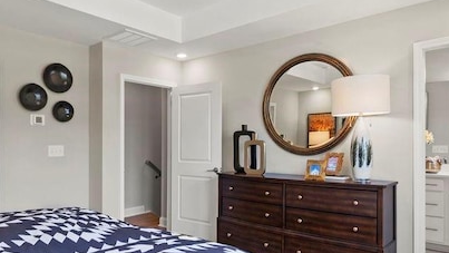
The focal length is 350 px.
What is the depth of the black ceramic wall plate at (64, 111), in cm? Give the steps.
Endpoints: (51, 111), (74, 111)
Real span ≈ 24.3 cm
Span in pixels = 74 - 51 = 23 px
Distance = focal length * real span / span in pixels = 350 * 24.3 / 23 = 369.8 cm
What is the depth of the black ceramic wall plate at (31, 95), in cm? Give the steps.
Endpoints: (18, 97), (48, 97)
Real span ≈ 30.2 cm
Span in pixels = 48 - 18 = 30 px
Distance = focal length * real span / span in pixels = 350 * 30.2 / 30 = 352.3 cm
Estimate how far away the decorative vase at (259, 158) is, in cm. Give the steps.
Endpoints: (254, 139), (254, 175)
Real span ≈ 38.3 cm
Span in pixels = 175 - 139 = 36 px
Distance = focal length * real span / span in pixels = 350 * 38.3 / 36 = 372.4 cm
